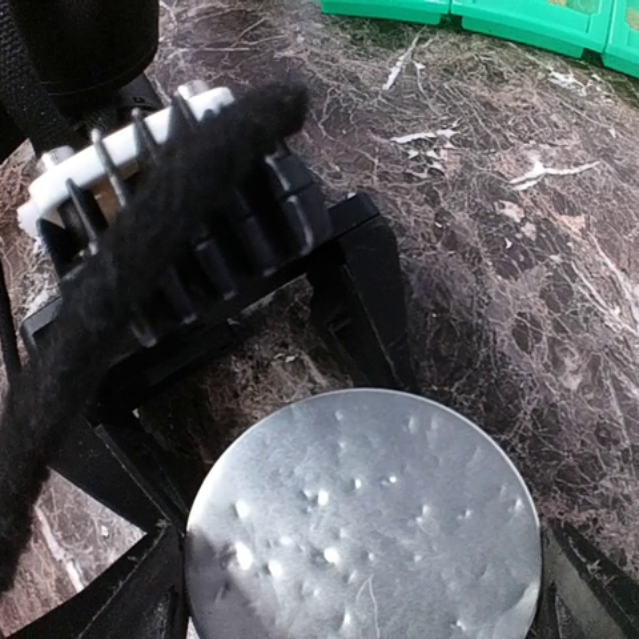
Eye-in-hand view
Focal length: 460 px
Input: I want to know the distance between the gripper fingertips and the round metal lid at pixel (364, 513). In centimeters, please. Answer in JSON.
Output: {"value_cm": 1.0}
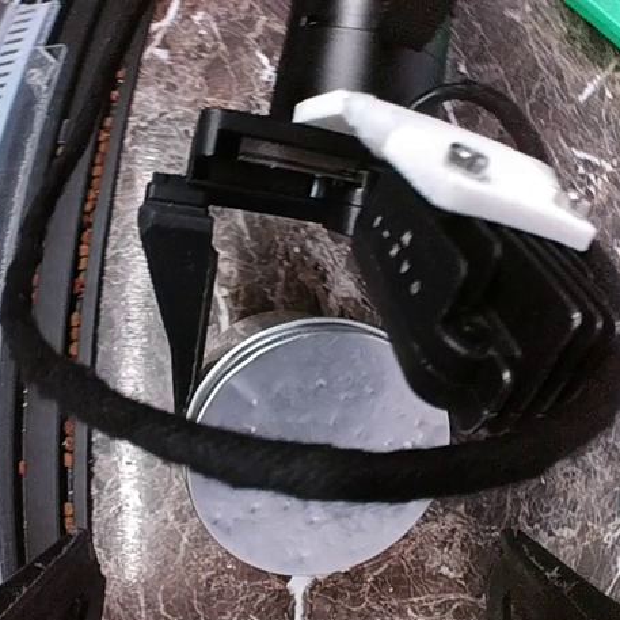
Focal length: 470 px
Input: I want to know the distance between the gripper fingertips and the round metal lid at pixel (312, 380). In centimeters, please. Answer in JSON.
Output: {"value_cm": 5.0}
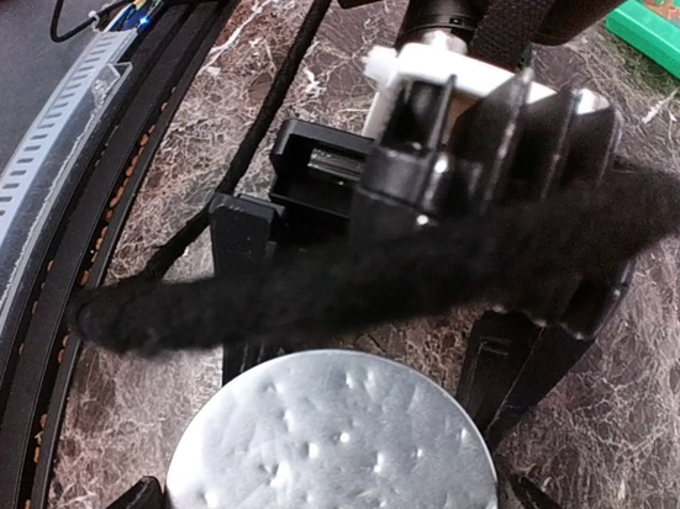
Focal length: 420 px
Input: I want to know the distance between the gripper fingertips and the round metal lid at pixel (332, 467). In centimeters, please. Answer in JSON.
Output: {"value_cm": 1.1}
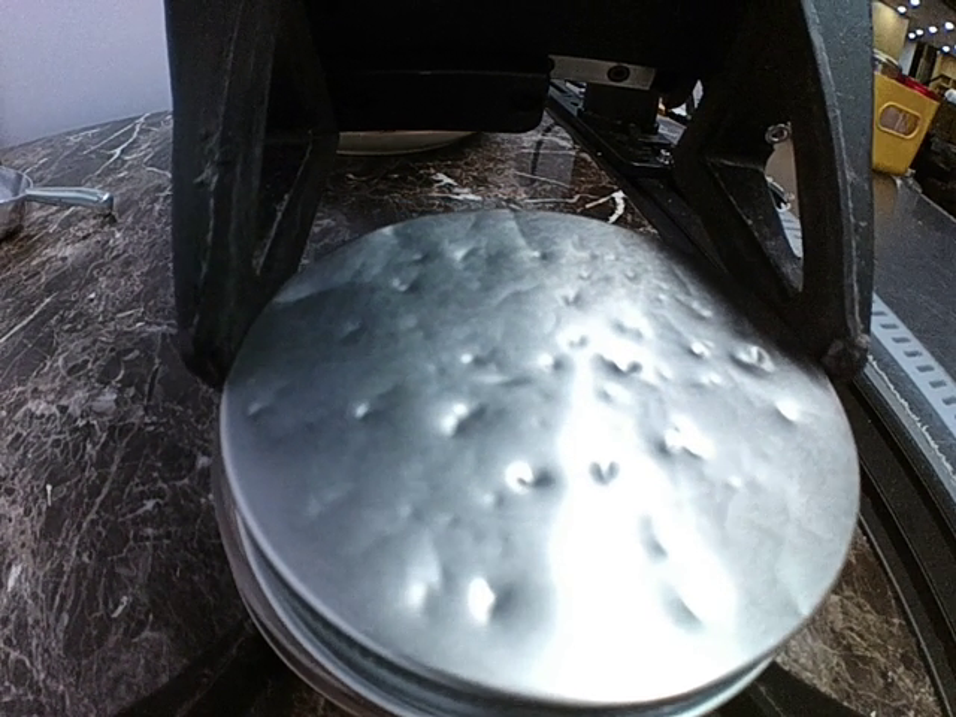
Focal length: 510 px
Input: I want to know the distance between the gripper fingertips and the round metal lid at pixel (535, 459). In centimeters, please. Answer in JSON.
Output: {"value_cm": 6.3}
